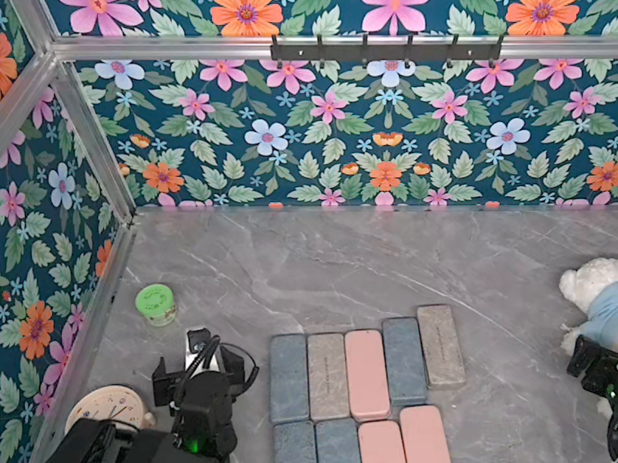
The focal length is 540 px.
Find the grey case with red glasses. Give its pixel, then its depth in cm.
(288, 378), 93.0 cm
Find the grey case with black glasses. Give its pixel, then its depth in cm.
(327, 352), 96.0 cm
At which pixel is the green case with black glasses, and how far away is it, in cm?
(442, 355), 95.9 cm
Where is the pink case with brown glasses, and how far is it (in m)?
(366, 360), 0.954 m
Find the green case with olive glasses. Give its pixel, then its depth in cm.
(403, 359), 94.8 cm
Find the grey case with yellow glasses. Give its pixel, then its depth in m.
(338, 444), 0.858 m
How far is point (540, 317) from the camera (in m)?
1.053
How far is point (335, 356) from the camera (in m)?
0.956
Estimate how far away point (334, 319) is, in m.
1.049
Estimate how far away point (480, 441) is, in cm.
89.6
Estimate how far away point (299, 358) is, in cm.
94.9
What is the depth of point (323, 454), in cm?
85.1
